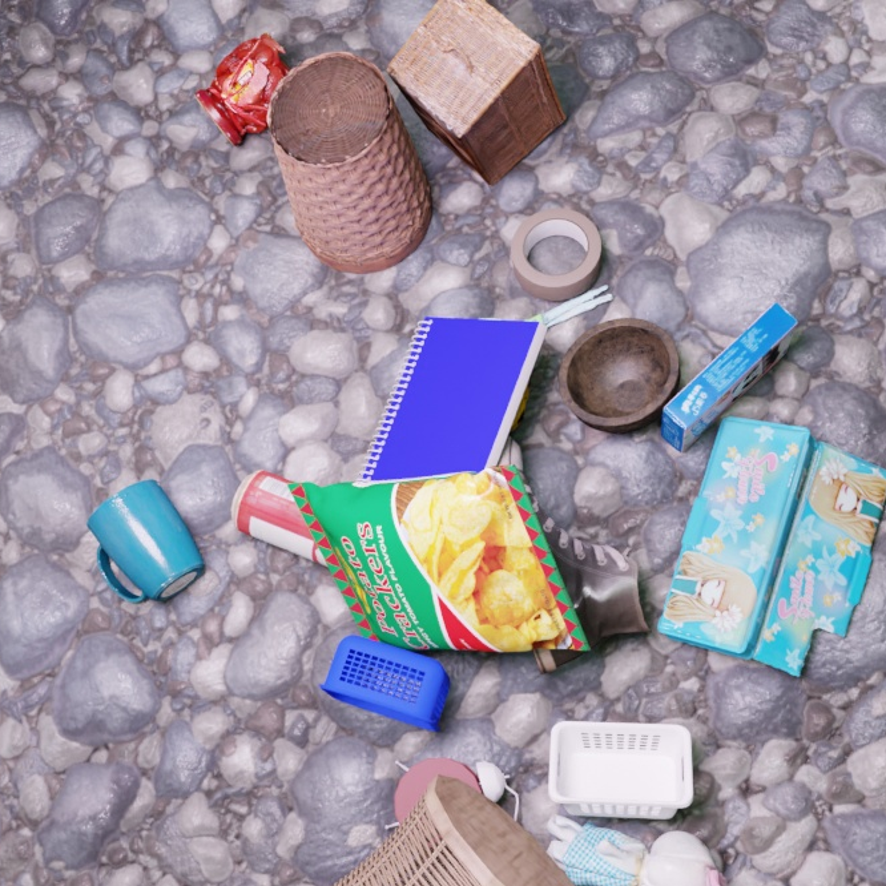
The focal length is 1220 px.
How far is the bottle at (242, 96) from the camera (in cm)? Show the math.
Opposite edges: (211, 119), (282, 48)
Actual span ~ 11.0 cm
Span in the image = sqrt((282 - 211)**2 + (119 - 48)**2) = 100 px
Depth = focal length * actual span / span in the image = 1220 * 11.0 / 100 = 134.2 cm
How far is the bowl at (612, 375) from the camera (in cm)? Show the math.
Opposite edges: (559, 375), (679, 375)
Actual span ~ 12.0 cm
Span in the image = 679 - 559 = 120 px
Depth = focal length * actual span / span in the image = 1220 * 12.0 / 120 = 122.0 cm
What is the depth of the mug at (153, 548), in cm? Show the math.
Opposite edges: (112, 494), (174, 597)
Actual span ~ 12.1 cm
Span in the image = sqrt((174 - 112)**2 + (597 - 494)**2) = 120 px
Depth = focal length * actual span / span in the image = 1220 * 12.1 / 120 = 123.0 cm
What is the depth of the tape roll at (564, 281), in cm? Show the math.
Opposite edges: (556, 208), (556, 302)
Actual span ~ 9.8 cm
Span in the image = 302 - 208 = 94 px
Depth = focal length * actual span / span in the image = 1220 * 9.8 / 94 = 127.2 cm
